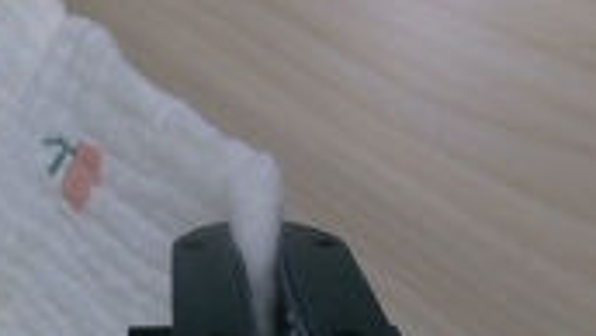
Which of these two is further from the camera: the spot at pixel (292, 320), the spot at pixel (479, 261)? The more distant is the spot at pixel (479, 261).
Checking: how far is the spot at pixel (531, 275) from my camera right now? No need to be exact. It's roughly 182 mm from the lens.
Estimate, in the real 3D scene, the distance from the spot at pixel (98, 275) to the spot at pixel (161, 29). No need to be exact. Estimated: 123 mm.
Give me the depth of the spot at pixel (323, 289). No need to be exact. I'd say 88 mm.
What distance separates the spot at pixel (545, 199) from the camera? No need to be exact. The depth is 197 mm.
